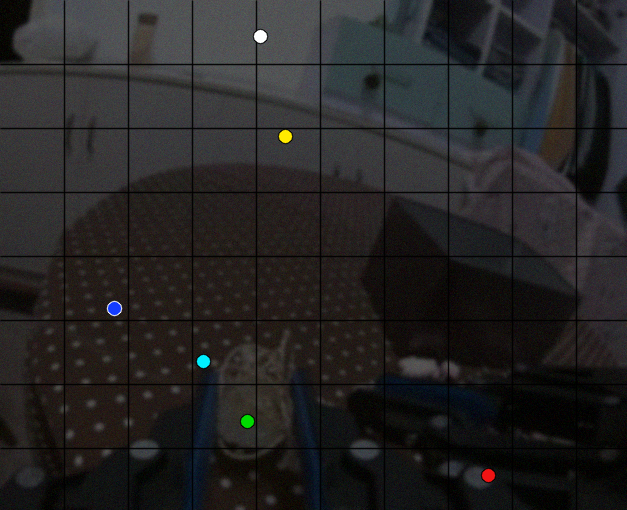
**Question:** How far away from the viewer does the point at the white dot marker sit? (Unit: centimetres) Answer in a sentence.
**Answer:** It's 123.4 cm away.

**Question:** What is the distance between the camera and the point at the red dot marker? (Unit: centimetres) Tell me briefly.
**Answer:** Close to 6.7 cm.

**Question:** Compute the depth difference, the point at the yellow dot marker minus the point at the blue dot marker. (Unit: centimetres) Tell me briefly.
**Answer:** Close to 81.5 cm.

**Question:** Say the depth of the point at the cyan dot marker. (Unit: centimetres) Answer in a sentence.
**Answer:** Its depth is about 16.1 cm.

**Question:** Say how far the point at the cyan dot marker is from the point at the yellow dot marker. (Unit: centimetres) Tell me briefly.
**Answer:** Approximately 90.2 cm.

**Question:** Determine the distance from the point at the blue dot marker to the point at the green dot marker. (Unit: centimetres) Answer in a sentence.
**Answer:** That's roughly 10.1 cm.

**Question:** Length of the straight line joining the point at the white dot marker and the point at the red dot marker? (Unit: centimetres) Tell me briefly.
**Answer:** Around 146.5 cm.

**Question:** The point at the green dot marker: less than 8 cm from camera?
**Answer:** No

